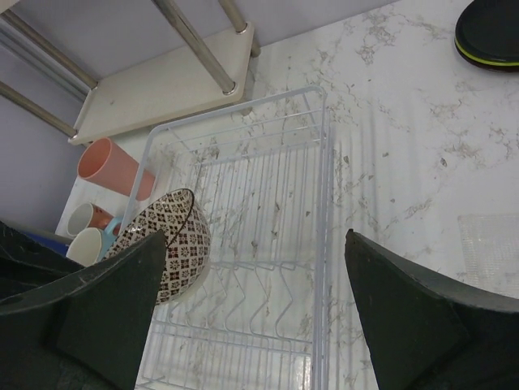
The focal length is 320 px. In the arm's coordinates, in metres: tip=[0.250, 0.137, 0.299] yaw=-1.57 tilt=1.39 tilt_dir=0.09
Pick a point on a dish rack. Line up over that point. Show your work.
Dish rack: pixel (251, 328)
Where the gripper would land: (368, 317)
Error right in the image ≈ -0.157 m
Error up in the image ≈ -0.003 m
Image right, in the arm's axes = (cos(yaw), sin(yaw)) = (cos(-1.57), sin(-1.57)) = (0.001, -1.000)
Image up, in the arm's axes = (-sin(yaw), cos(yaw)) = (1.000, 0.001)
Move = error right × image right + error up × image up = -0.157 × (0.001, -1.000) + (-0.003) × (1.000, 0.001) = (-0.003, 0.157) m
New position = tip + move = (0.250, 0.137) + (-0.003, 0.157) = (0.247, 0.294) m
Length of the move = √((-0.003)² + 0.157²) = 0.157 m
Lined up before moving (within 0.02 m)? 0.157 ≥ 0.02, so no
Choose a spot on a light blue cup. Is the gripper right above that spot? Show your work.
Light blue cup: pixel (92, 243)
Where the gripper would land: (368, 317)
Error right in the image ≈ -0.387 m
Error up in the image ≈ 0.126 m
Image right, in the arm's axes = (cos(yaw), sin(yaw)) = (cos(-1.57), sin(-1.57)) = (0.001, -1.000)
Image up, in the arm's axes = (-sin(yaw), cos(yaw)) = (1.000, 0.001)
Move = error right × image right + error up × image up = -0.387 × (0.001, -1.000) + 0.126 × (1.000, 0.001) = (0.126, 0.387) m
New position = tip + move = (0.250, 0.137) + (0.126, 0.387) = (0.376, 0.524) m
Length of the move = √(0.126² + 0.387²) = 0.407 m
Lined up (within 0.02 m)? 0.407 ≥ 0.02, so no
